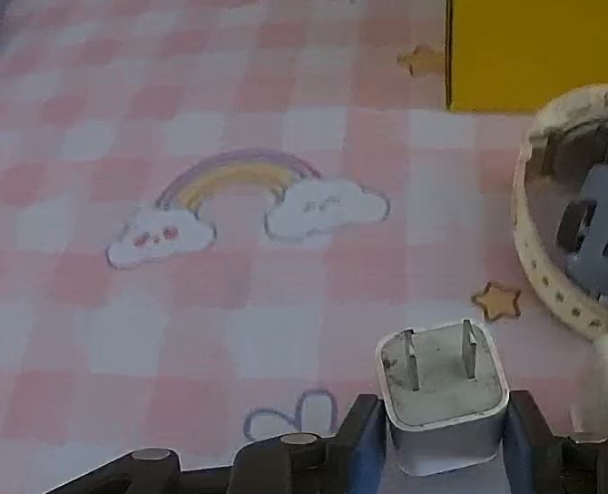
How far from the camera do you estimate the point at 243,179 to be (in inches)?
10.04

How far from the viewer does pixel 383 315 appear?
20.4cm

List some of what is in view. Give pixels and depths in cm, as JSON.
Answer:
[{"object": "small white plug adapter", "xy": [444, 407], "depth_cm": 13.2}]

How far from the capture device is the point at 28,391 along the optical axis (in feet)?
0.668

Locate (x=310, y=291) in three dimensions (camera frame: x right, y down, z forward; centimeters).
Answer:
(0.2, 1.4, 21.5)

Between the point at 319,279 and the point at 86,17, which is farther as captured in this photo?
the point at 86,17

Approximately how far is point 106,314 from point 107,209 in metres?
0.051

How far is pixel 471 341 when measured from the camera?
0.132m

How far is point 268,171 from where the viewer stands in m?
0.256

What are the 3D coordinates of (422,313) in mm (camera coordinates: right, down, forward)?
(36, 20, 203)

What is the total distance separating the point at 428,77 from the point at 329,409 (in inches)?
6.34

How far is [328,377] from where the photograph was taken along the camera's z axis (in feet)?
0.633

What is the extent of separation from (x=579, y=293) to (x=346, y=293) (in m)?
0.072

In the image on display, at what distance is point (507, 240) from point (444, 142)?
5.5cm

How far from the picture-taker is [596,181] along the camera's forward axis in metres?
0.176

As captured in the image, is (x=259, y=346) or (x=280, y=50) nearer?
(x=259, y=346)

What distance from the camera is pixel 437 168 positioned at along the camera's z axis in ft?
0.804

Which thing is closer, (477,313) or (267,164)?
(477,313)
